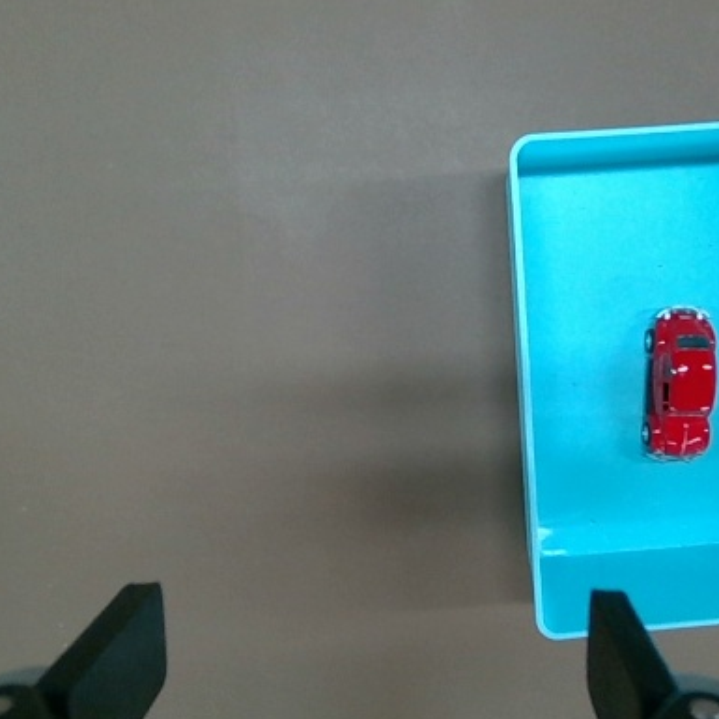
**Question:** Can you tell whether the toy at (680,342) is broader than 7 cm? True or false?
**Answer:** false

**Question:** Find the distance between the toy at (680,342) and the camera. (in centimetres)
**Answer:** about 50.3 cm

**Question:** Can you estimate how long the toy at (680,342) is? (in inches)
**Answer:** about 4.3 in

